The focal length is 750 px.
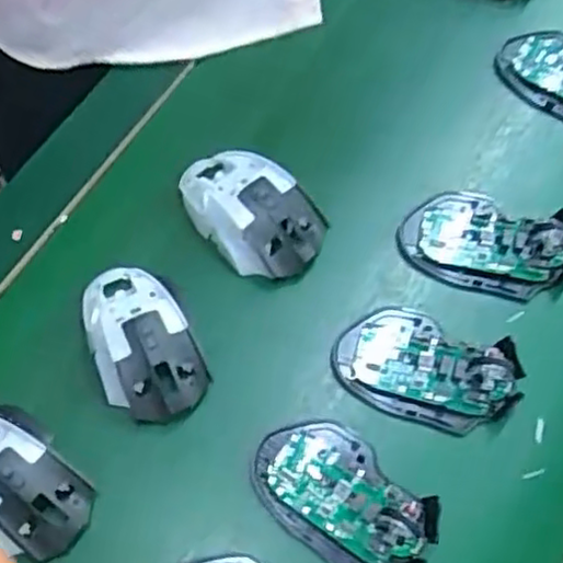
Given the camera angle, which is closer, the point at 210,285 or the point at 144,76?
the point at 210,285

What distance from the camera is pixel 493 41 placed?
0.664m

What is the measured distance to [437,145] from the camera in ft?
2.103

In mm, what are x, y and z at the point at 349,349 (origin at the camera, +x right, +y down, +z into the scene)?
(44, 47, 504)

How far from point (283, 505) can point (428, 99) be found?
0.372m

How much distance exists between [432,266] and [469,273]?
2.5 cm

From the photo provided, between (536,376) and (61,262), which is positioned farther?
(61,262)

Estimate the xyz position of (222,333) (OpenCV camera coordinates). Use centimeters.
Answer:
(-4.2, 3.8, 52.5)

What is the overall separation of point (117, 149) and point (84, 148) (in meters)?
0.026

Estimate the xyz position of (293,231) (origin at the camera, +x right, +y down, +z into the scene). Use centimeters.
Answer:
(0.6, -3.1, 52.9)

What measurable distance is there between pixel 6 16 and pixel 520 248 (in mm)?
414

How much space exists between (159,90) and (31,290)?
188 mm

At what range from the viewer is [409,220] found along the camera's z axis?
0.563 m

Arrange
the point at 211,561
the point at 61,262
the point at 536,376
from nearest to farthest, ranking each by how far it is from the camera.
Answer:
1. the point at 211,561
2. the point at 536,376
3. the point at 61,262

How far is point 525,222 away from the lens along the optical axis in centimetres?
55.1

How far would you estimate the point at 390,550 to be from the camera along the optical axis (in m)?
0.433

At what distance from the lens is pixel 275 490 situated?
0.449 meters

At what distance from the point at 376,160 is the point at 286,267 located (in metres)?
0.167

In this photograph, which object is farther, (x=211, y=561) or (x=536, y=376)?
(x=536, y=376)

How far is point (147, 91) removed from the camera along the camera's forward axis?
0.613 metres

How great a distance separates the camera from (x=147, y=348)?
0.462 metres

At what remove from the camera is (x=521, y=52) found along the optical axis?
64.7cm

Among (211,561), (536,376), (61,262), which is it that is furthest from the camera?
(61,262)
